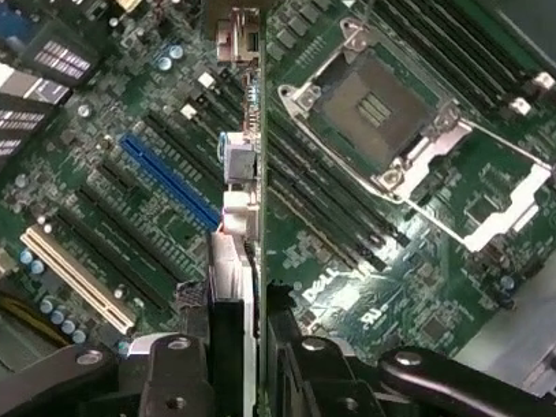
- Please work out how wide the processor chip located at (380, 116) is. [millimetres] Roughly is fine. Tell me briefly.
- Close to 57 mm.
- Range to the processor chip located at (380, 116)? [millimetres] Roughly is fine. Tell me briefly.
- 328 mm from the camera.
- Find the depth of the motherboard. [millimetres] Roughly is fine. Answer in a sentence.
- I'd estimate 328 mm.
